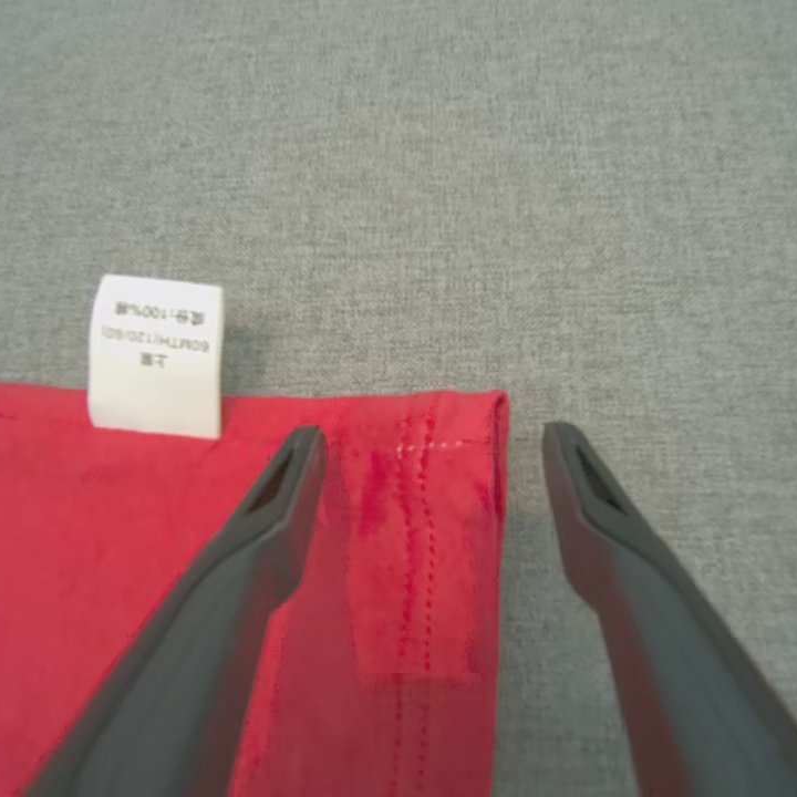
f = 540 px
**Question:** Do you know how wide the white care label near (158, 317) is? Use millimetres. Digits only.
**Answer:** 26

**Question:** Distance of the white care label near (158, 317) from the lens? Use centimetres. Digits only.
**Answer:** 10.3

